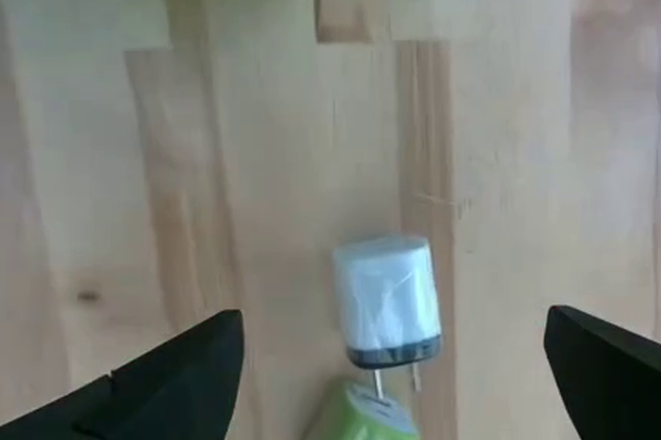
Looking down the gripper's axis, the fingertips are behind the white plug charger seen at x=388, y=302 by four centimetres.
